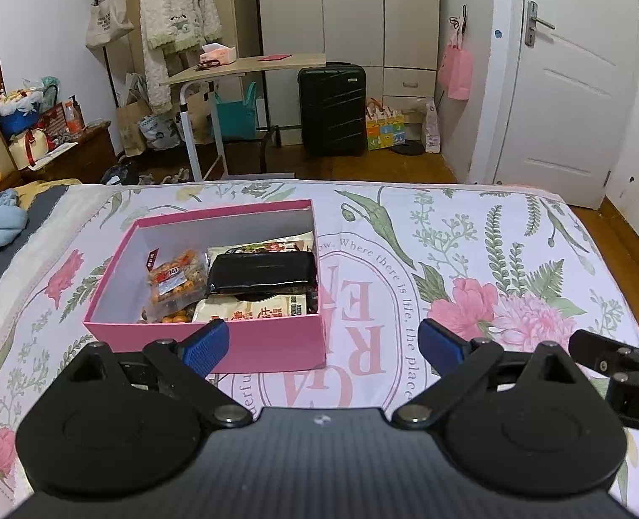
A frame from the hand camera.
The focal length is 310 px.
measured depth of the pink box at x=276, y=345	32.1 cm
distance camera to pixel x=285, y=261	36.3 cm
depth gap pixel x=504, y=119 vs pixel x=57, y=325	76.0 cm
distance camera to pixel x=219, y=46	98.5 cm
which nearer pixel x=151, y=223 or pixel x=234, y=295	pixel x=234, y=295
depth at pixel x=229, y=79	164.2 cm
